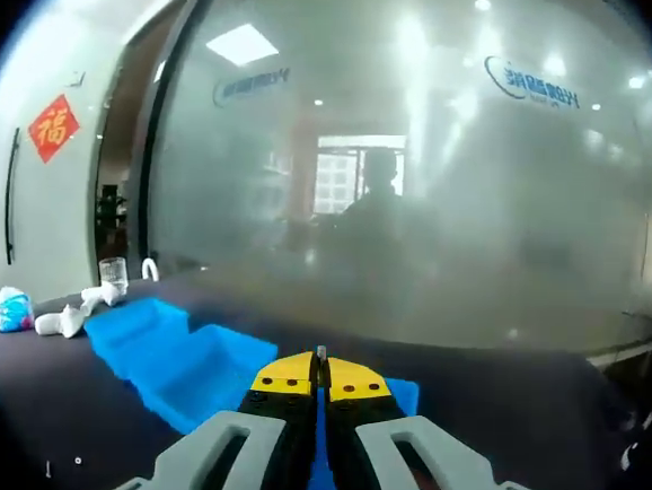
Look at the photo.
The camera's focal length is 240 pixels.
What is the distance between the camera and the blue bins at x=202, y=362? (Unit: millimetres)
269 mm.

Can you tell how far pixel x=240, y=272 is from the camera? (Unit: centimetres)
Looks like 53 cm.

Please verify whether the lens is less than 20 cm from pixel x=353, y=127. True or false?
False

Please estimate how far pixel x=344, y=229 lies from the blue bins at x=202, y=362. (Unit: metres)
Estimated: 0.33 m.

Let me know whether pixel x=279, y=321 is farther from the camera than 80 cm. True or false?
False

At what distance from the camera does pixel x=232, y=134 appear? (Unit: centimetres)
That's 50 cm.

